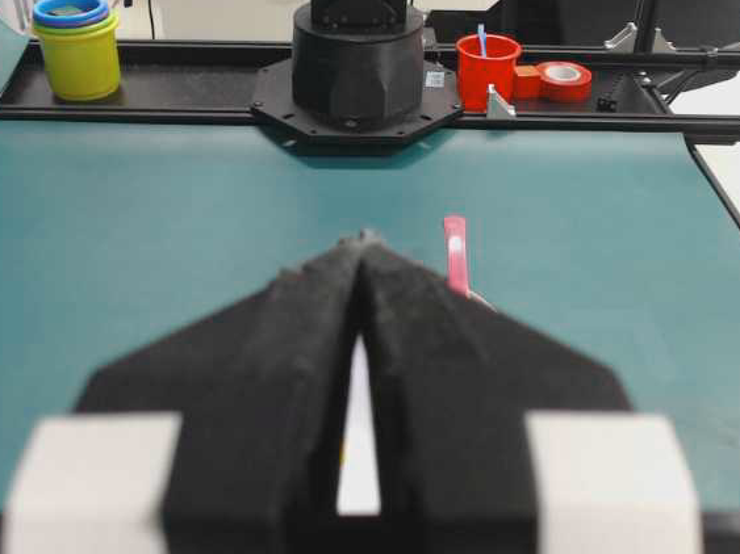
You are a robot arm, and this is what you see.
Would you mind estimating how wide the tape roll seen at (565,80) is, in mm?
About 49 millimeters
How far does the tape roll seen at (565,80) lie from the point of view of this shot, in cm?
About 84.7 centimeters
